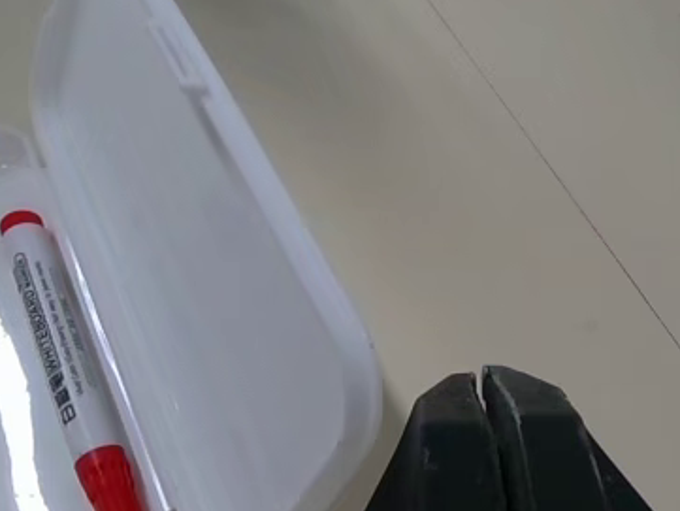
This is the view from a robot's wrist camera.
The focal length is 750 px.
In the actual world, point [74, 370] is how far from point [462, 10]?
11.3 inches
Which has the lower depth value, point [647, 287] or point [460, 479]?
point [460, 479]
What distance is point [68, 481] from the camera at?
9.3 inches
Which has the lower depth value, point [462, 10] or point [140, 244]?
point [140, 244]
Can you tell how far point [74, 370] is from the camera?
9.8 inches
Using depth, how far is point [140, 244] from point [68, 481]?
3.1 inches
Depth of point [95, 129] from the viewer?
10.6 inches
